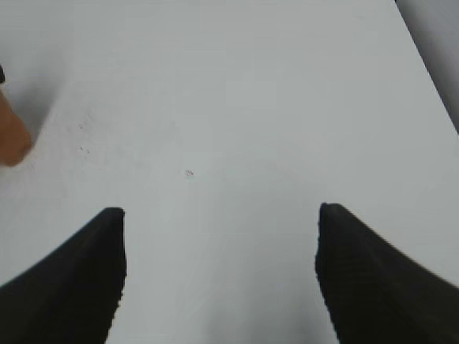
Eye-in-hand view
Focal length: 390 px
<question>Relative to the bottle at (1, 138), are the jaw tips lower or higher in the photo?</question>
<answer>lower</answer>
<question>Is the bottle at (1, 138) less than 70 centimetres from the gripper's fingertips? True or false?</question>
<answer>true</answer>
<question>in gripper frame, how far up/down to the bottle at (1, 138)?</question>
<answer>8.2 centimetres down</answer>
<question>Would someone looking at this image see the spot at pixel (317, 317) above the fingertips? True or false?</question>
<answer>false</answer>
